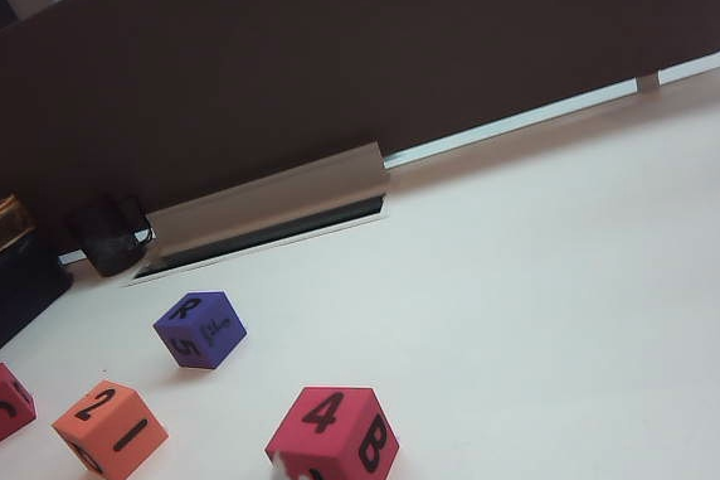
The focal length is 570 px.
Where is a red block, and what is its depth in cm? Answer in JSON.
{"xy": [335, 439], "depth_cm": 30.9}
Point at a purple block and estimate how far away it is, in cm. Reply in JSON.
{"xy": [202, 328], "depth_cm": 50.6}
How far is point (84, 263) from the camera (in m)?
0.955
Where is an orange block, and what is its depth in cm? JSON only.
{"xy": [111, 430], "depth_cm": 42.1}
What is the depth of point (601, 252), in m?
0.446
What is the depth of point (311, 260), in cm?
63.5
